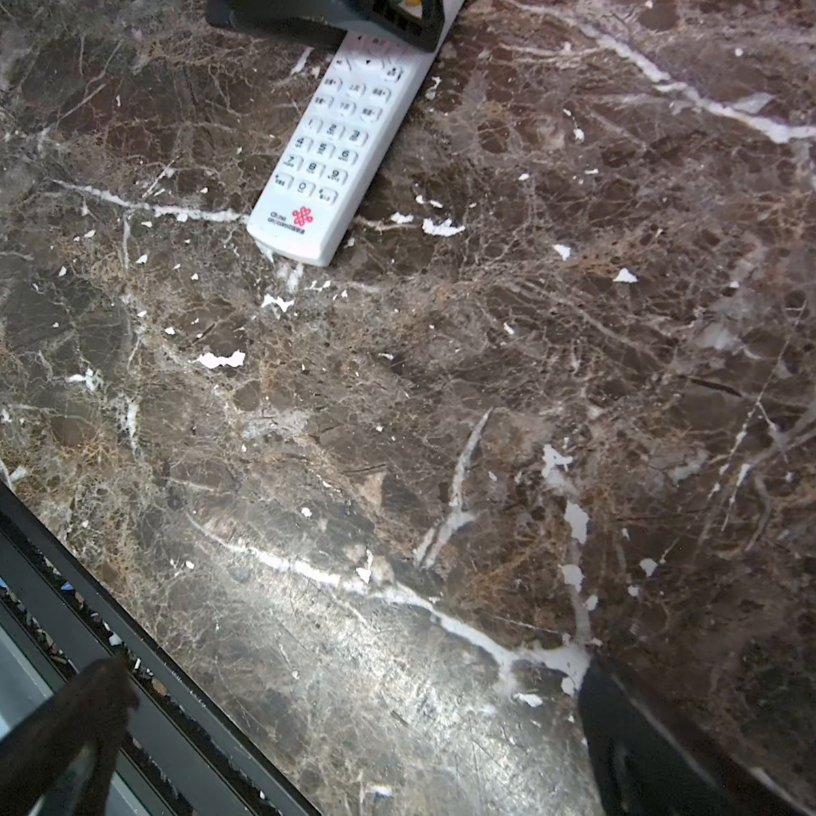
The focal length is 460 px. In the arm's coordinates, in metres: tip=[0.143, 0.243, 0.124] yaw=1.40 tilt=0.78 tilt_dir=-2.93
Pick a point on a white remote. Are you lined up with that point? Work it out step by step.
White remote: pixel (304, 211)
Where the gripper would land if lowered vertically: (437, 609)
Error right in the image ≈ -0.053 m
Error up in the image ≈ 0.180 m
Image right, in the arm's axes = (cos(yaw), sin(yaw)) = (cos(1.40), sin(1.40)) = (0.170, 0.985)
Image up, in the arm's axes = (-sin(yaw), cos(yaw)) = (-0.985, 0.170)
Move = error right * image right + error up * image up = -0.053 * (0.170, 0.985) + 0.180 * (-0.985, 0.170) = (-0.186, -0.022) m
New position = tip + move = (0.143, 0.243) + (-0.186, -0.022) = (-0.043, 0.221) m
Distance to move = sqrt((-0.186)^2 + (-0.022)^2) = 0.187 m
Lined up (within 0.02 m)? 0.187 >= 0.02, so no
